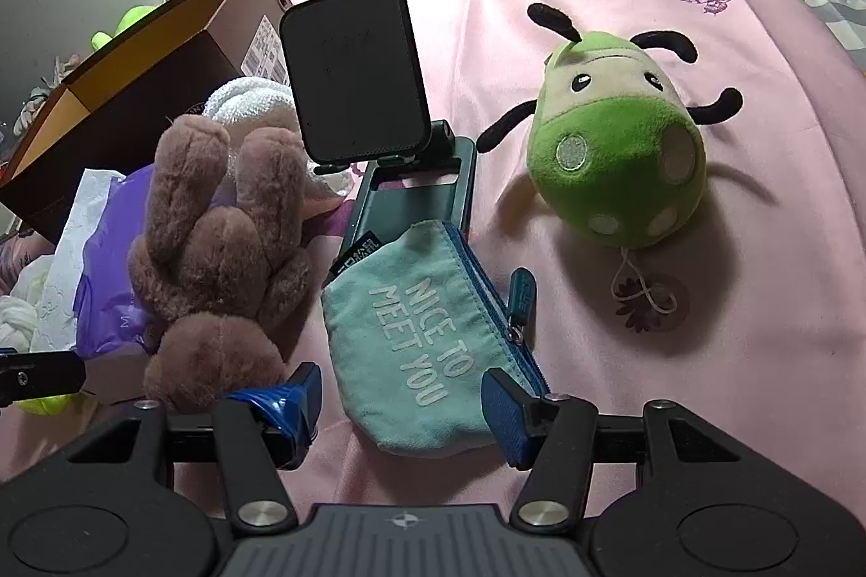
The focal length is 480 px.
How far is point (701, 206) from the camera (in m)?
0.204
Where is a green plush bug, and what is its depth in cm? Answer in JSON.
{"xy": [614, 149], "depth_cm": 16.4}
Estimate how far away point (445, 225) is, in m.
0.230
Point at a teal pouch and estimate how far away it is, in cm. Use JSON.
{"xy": [421, 341], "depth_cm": 20.6}
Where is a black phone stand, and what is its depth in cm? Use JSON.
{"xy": [357, 72], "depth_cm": 21.4}
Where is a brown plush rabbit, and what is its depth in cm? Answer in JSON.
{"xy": [222, 251], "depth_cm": 21.7}
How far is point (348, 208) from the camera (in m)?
0.291
